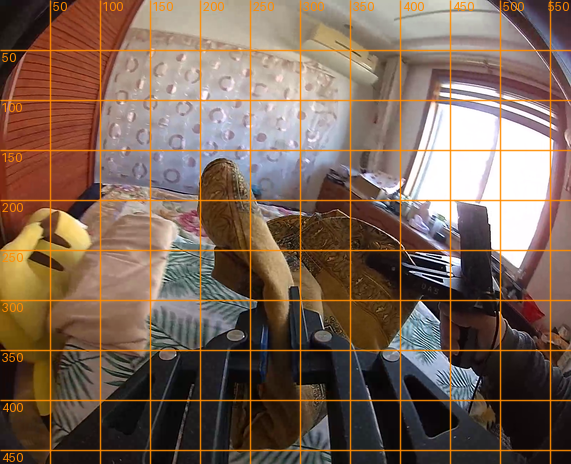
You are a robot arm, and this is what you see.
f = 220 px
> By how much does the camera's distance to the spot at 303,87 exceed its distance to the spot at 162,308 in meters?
1.49
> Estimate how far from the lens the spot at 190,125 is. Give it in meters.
1.60
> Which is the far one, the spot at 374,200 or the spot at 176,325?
spot at 374,200
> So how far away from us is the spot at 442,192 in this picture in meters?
1.53
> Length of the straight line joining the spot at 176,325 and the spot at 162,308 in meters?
0.03
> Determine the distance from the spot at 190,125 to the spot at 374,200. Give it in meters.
1.71
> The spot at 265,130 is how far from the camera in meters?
1.85
